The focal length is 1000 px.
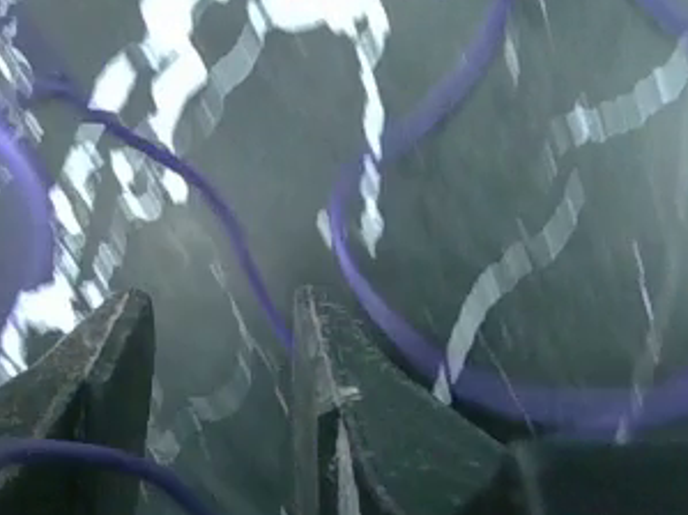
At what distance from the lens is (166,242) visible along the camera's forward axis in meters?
0.195

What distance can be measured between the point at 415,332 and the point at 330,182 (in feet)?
0.102

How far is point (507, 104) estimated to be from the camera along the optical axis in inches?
6.61

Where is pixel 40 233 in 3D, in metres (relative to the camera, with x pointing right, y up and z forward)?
(-0.065, 0.005, 0.209)

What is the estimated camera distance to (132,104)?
0.202 meters

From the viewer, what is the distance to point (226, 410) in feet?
0.609

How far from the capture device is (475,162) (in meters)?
0.170

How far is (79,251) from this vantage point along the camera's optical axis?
0.669 feet

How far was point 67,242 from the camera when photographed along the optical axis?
205mm

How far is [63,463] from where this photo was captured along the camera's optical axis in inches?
3.26

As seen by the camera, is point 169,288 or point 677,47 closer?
point 677,47

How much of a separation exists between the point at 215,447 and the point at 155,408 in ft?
0.050

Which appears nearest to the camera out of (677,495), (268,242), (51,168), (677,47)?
(677,495)

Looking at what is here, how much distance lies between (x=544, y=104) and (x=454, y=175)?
0.019 metres

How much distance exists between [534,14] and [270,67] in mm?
51

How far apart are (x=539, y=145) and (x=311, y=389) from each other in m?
0.075

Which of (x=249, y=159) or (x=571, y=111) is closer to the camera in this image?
(x=571, y=111)

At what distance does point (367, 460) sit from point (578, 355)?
87 mm

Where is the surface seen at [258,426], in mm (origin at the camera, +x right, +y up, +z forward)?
(-16, -30, 183)

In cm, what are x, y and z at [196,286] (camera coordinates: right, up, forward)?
(-2.9, -0.5, 19.1)

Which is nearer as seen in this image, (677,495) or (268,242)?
(677,495)

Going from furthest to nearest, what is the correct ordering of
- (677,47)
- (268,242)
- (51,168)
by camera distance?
(51,168), (268,242), (677,47)

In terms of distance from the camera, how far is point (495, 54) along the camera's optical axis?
6.67 inches
